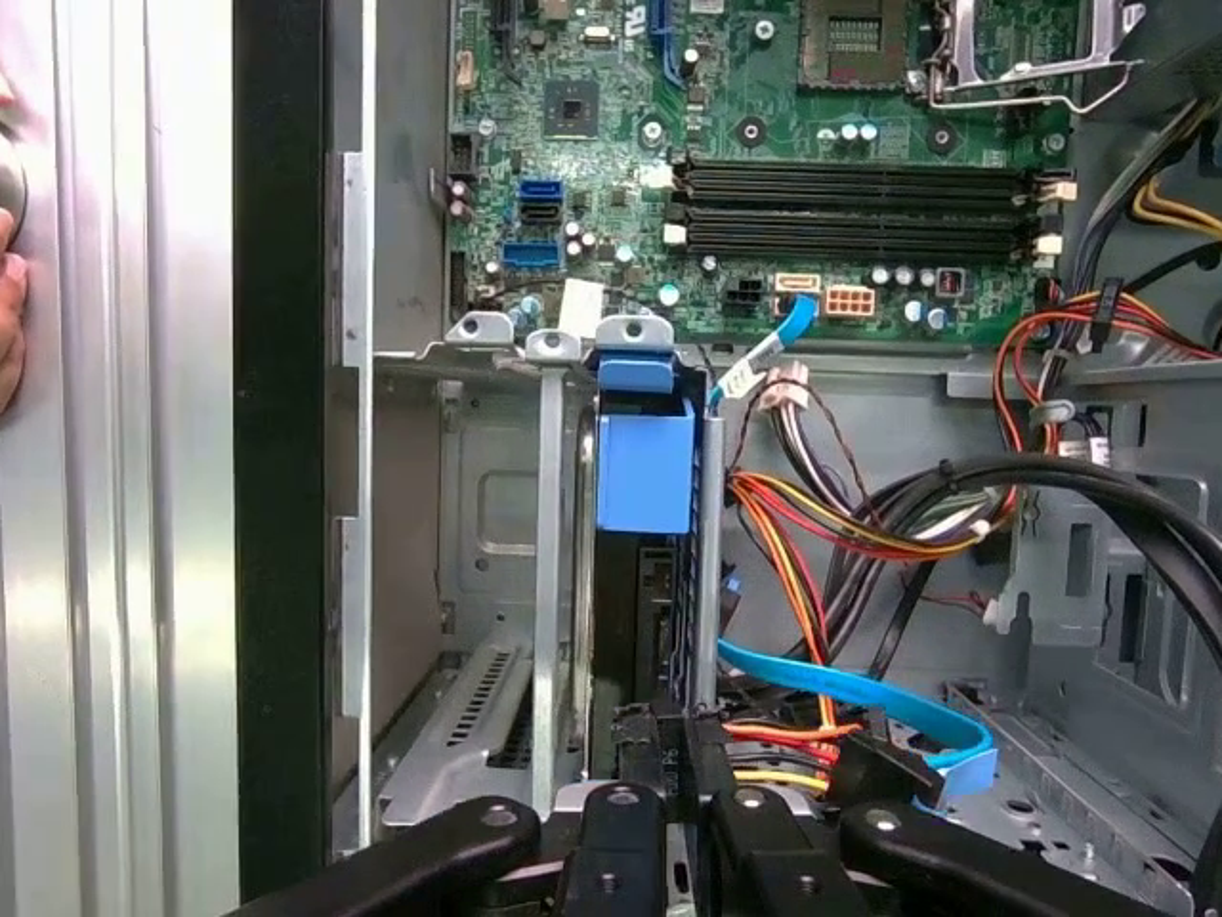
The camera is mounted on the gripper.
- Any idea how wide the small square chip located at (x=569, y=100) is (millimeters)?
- Approximately 21 mm.
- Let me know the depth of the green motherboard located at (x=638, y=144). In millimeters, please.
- Its depth is about 298 mm.
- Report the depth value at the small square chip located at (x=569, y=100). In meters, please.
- About 0.295 m from the camera.
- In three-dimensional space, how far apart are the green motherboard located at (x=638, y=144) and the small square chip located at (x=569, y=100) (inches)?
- Around 1.3 in.
